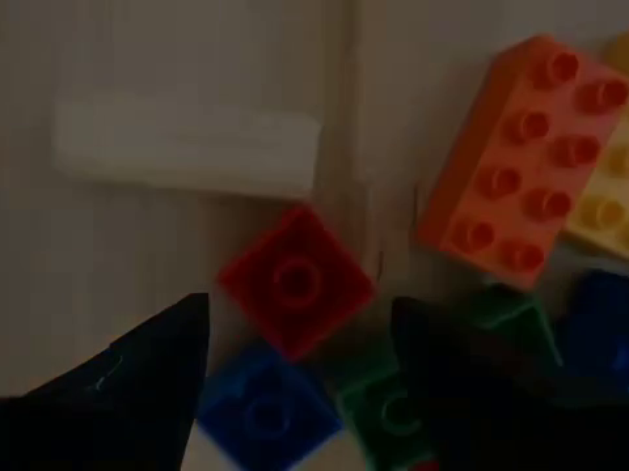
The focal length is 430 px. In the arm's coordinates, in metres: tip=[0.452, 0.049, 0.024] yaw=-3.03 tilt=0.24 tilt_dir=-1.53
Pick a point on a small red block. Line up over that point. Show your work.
Small red block: at (300, 287)
Where the gripper would land: (302, 302)
Gap right in the image ≈ -0.001 m
Gap up in the image ≈ 0.004 m
Image right, in the arm's axes = (cos(yaw), sin(yaw)) = (cos(-3.03), sin(-3.03)) = (-0.994, -0.111)
Image up, in the arm's axes = (-sin(yaw), cos(yaw)) = (0.111, -0.994)
Move = gap right · image right + gap up · image up = -0.001 · (-0.994, -0.111) + 0.004 · (0.111, -0.994) = (0.001, -0.004) m
Goal = tip + move = (0.452, 0.049) + (0.001, -0.004) = (0.453, 0.045) m
Distance to move = √(0.001² + (-0.004)²) = 0.004 m
Lined up before moving (within 0.02 m)? 0.004 < 0.02, so yes
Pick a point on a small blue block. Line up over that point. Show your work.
Small blue block: at (267, 418)
Where the gripper would land: (302, 302)
Gap right in the image ≈ -0.009 m
Gap up in the image ≈ -0.034 m
Image right, in the arm's axes = (cos(yaw), sin(yaw)) = (cos(-3.03), sin(-3.03)) = (-0.994, -0.111)
Image up, in the arm's axes = (-sin(yaw), cos(yaw)) = (0.111, -0.994)
Move = gap right · image right + gap up · image up = -0.009 · (-0.994, -0.111) + (-0.034) · (0.111, -0.994) = (0.005, 0.035) m
Goal = tip + move = (0.452, 0.049) + (0.005, 0.035) = (0.457, 0.084) m
Distance to move = √(0.005² + 0.035²) = 0.035 m
Lined up before moving (within 0.02 m)? 0.035 ≥ 0.02, so no
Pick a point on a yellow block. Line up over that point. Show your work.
Yellow block: at (625, 215)
Where the gripper would land: (302, 302)
Gap right in the image ≈ 0.093 m
Gap up in the image ≈ 0.024 m
Image right, in the arm's axes = (cos(yaw), sin(yaw)) = (cos(-3.03), sin(-3.03)) = (-0.994, -0.111)
Image up, in the arm's axes = (-sin(yaw), cos(yaw)) = (0.111, -0.994)
Move = gap right · image right + gap up · image up = 0.093 · (-0.994, -0.111) + 0.024 · (0.111, -0.994) = (-0.090, -0.034) m
Goal = tip + move = (0.452, 0.049) + (-0.090, -0.034) = (0.362, 0.015) m
Distance to move = √((-0.090)² + (-0.034)²) = 0.096 m
Lined up before moving (within 0.02 m)? 0.096 ≥ 0.02, so no
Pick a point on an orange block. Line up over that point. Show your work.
Orange block: at (553, 97)
Where the gripper would land: (302, 302)
Gap right in the image ≈ 0.069 m
Gap up in the image ≈ 0.057 m
Image right, in the arm's axes = (cos(yaw), sin(yaw)) = (cos(-3.03), sin(-3.03)) = (-0.994, -0.111)
Image up, in the arm's axes = (-sin(yaw), cos(yaw)) = (0.111, -0.994)
Move = gap right · image right + gap up · image up = 0.069 · (-0.994, -0.111) + 0.057 · (0.111, -0.994) = (-0.062, -0.064) m
Goal = tip + move = (0.452, 0.049) + (-0.062, -0.064) = (0.390, -0.015) m
Distance to move = √((-0.062)² + (-0.064)²) = 0.089 m
Lined up before moving (within 0.02 m)? 0.089 ≥ 0.02, so no
